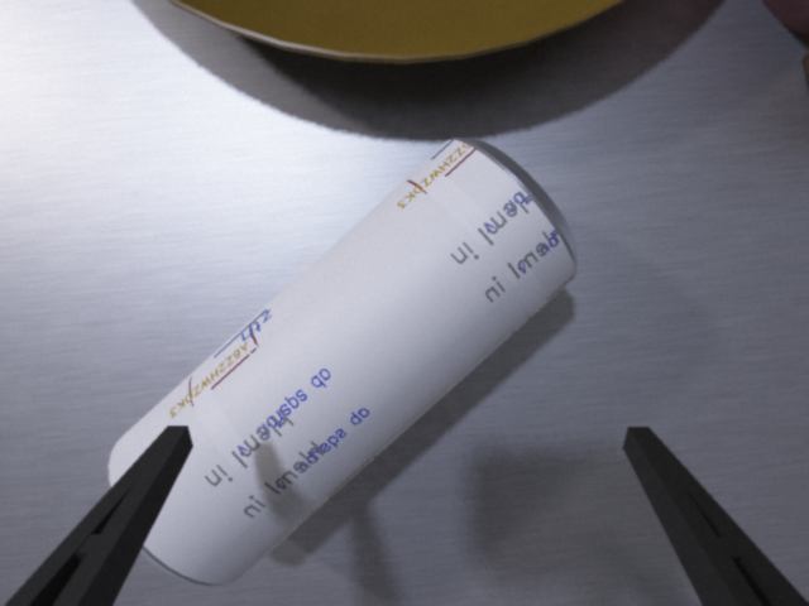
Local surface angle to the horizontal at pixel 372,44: 41 deg
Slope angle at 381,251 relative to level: 32 deg
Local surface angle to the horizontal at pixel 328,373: 2 deg
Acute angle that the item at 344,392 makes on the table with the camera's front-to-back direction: 50 deg
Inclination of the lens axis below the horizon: 89 deg
